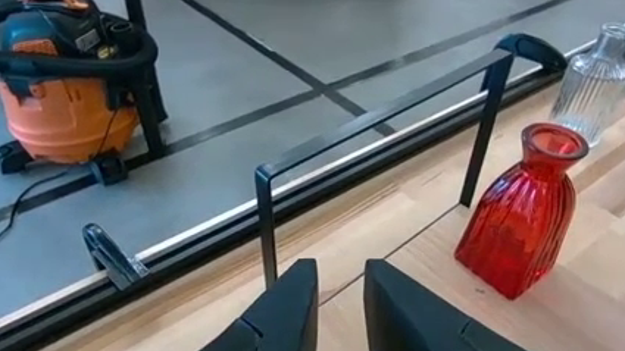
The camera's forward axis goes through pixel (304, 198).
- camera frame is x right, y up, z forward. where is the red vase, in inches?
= (5.4, -1.0, 12.2)
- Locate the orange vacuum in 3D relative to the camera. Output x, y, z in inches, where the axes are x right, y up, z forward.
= (-29.2, 17.4, 60.1)
